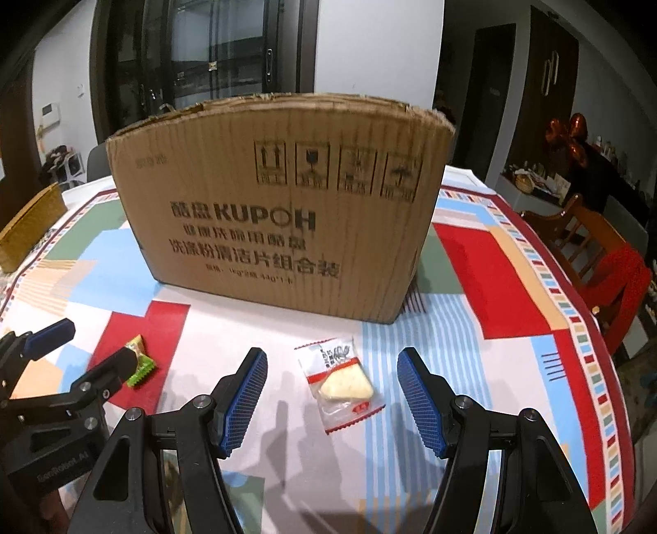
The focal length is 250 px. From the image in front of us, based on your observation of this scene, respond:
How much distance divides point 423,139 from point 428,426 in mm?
115

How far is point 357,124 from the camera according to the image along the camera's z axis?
9.4 centimetres

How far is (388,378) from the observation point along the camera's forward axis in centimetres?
16.3

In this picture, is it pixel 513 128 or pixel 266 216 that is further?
pixel 513 128

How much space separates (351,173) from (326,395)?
12.6cm

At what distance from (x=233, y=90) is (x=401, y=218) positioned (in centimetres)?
370.9

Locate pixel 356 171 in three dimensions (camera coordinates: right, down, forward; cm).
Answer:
(1.1, -5.2, 11.0)

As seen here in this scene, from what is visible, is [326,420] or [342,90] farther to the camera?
[342,90]

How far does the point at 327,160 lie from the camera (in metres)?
0.11

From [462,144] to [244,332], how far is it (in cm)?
345.5

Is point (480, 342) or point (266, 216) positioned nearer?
point (266, 216)

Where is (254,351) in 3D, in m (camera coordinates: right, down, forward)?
(-0.035, 0.031, 0.110)

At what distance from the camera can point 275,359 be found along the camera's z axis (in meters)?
0.17

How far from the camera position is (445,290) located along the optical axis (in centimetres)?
22.5

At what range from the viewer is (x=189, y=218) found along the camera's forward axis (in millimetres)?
145

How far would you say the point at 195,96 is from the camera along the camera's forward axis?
2.30 meters

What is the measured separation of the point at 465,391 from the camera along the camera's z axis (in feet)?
0.51

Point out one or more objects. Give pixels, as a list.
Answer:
- clear-wrapped snack [340, 384]
- green candy [140, 362]
